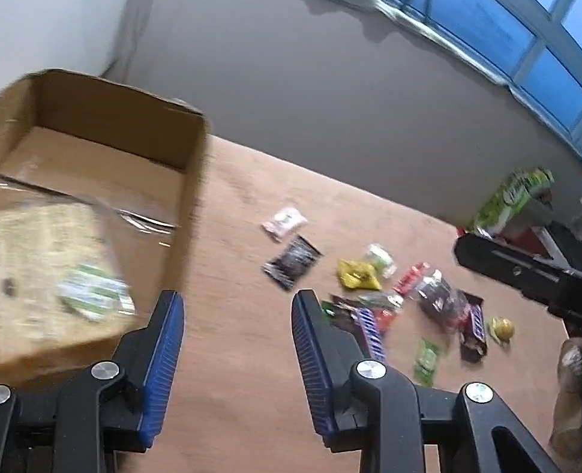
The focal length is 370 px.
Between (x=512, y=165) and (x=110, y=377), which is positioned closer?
(x=110, y=377)

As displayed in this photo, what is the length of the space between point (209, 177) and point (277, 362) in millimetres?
183

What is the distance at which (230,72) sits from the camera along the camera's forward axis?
0.72 metres

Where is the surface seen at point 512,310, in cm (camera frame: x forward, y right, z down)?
(44.1, 31.1, 10.6)

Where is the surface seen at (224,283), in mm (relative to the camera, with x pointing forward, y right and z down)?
(268, -49, 35)

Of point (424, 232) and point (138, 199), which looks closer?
point (138, 199)

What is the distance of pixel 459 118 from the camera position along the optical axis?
835 millimetres

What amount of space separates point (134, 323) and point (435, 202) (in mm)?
1011

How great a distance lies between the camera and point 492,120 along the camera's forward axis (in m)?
0.84

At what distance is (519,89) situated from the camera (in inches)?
60.56

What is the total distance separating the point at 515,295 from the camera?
1.543 feet

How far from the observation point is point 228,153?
0.37 meters

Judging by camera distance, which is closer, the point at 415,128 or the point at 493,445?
the point at 493,445

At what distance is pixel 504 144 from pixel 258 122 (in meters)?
0.69

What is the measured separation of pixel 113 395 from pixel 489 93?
0.98 metres

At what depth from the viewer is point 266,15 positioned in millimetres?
641

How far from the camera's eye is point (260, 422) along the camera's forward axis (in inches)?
8.21

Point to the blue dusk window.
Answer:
(515,4)
